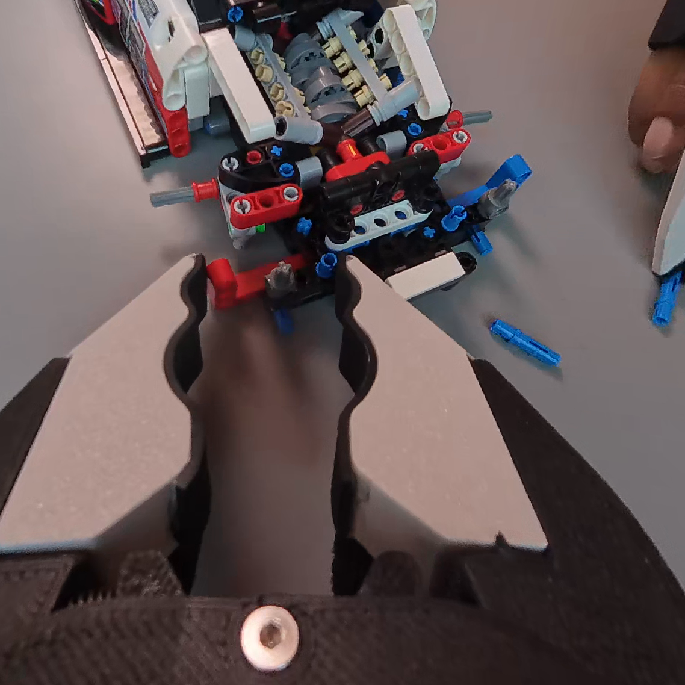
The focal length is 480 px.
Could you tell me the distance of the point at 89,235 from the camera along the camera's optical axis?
155mm

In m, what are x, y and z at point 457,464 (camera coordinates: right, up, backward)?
(0.016, -0.018, -0.078)

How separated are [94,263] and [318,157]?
83mm

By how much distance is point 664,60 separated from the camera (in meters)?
0.18

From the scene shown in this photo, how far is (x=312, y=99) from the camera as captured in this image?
15.5 cm

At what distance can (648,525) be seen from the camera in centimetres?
17.1

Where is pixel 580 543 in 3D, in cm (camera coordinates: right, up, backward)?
(3.0, -2.5, -7.1)

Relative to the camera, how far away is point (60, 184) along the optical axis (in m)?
0.16

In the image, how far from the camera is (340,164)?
150 millimetres

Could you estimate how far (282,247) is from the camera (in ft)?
0.55

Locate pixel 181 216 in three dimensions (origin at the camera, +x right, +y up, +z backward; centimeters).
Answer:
(-5.9, 4.6, -16.5)

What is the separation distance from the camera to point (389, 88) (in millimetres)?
160

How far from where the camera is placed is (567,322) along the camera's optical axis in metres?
0.19
